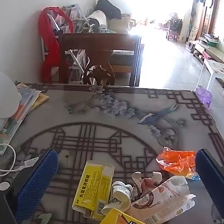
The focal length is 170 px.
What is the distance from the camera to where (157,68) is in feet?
8.931

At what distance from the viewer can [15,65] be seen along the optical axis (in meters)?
0.765

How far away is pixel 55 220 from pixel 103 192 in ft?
0.426

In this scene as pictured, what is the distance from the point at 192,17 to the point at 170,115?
4765 mm

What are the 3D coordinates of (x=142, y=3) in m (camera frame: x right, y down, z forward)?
(0.798, -2.999, 3.968)

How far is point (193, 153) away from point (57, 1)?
1.441 meters

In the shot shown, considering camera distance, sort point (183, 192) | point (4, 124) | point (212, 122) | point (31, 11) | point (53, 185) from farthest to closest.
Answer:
point (31, 11) → point (212, 122) → point (4, 124) → point (53, 185) → point (183, 192)

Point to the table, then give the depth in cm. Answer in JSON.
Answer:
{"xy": [116, 116], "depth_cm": 57.3}

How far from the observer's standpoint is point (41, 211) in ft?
1.009

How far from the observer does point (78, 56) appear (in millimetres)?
1224

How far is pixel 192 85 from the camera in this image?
2.344 meters

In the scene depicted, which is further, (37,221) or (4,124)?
(4,124)

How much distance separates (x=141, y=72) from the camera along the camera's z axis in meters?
2.574

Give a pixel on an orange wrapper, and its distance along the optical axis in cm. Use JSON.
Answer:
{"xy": [175, 162], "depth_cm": 38.0}

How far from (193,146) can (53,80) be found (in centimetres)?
92.1

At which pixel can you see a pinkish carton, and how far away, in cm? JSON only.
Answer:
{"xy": [161, 200], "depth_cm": 26.8}

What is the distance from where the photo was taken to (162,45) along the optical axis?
12.941ft

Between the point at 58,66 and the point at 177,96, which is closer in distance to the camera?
the point at 177,96

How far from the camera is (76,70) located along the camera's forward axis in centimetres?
114.2

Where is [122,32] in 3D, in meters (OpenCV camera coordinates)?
(0.171, -1.522, 2.991)

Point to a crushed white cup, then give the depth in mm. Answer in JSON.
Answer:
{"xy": [123, 193], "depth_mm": 265}

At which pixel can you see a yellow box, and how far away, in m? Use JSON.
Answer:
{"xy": [94, 186], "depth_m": 0.322}
